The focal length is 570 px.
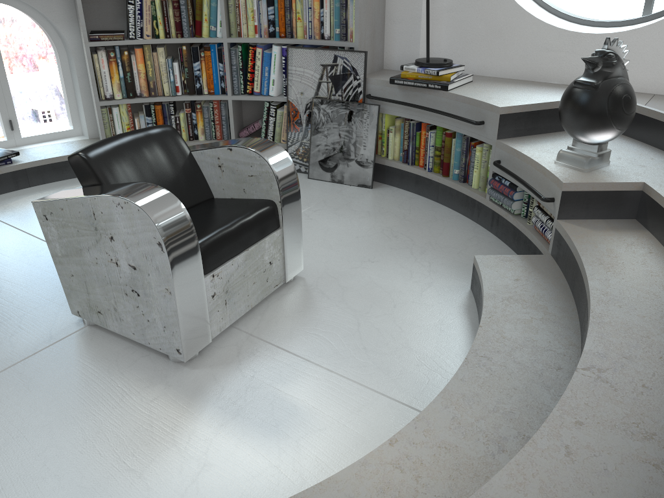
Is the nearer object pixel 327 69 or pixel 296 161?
pixel 327 69

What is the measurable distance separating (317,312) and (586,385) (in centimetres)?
121

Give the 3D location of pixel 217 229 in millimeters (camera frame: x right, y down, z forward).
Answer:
(-445, -10, 2237)

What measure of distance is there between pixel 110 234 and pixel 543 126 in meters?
2.28

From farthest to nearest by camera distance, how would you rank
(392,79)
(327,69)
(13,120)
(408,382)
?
(13,120)
(327,69)
(392,79)
(408,382)

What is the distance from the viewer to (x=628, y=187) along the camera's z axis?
2462mm

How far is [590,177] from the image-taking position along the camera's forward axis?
2.50 meters

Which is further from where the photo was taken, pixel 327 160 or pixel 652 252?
pixel 327 160

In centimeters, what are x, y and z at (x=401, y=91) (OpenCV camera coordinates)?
(43, -88, 358)

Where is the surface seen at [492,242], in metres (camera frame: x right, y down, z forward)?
(0.87, 0.06, 3.11)

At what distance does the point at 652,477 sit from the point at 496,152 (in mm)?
2029

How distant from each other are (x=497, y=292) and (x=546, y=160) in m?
0.79

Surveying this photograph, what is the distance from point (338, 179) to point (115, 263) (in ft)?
6.69

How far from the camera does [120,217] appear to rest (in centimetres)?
201

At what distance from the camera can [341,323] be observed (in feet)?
7.95

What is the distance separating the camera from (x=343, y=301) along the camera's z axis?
2581 millimetres

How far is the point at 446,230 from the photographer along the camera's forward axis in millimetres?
3243

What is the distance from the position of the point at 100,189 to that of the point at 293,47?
2.09 m

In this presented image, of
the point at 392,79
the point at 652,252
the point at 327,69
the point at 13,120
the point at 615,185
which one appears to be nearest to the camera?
the point at 652,252

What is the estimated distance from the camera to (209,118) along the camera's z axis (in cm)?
421

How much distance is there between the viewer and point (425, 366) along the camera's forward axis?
7.11ft

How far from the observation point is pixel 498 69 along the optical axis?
3.68 metres

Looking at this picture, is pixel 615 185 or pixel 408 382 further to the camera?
pixel 615 185
